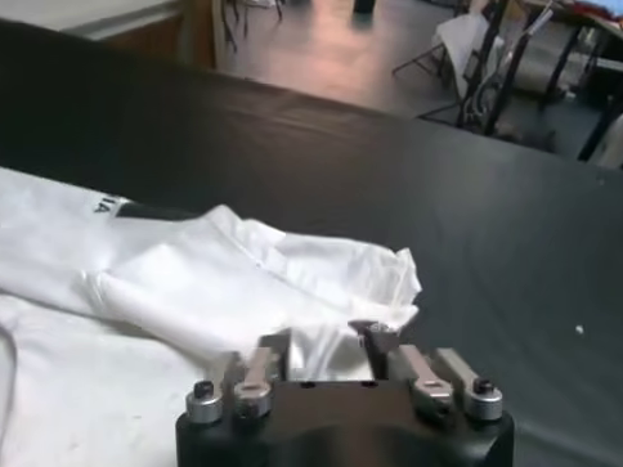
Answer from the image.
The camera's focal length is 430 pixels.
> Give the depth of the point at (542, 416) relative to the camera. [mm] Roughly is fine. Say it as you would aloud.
two hundred seventy millimetres
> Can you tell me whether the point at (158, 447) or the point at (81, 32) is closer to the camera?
the point at (158, 447)
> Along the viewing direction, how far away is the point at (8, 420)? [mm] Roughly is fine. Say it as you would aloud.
two hundred forty-four millimetres
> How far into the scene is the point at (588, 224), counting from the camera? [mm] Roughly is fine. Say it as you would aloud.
four hundred forty-three millimetres
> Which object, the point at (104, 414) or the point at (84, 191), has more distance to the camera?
the point at (84, 191)
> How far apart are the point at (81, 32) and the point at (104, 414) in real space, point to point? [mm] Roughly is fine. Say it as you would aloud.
eight hundred forty-five millimetres
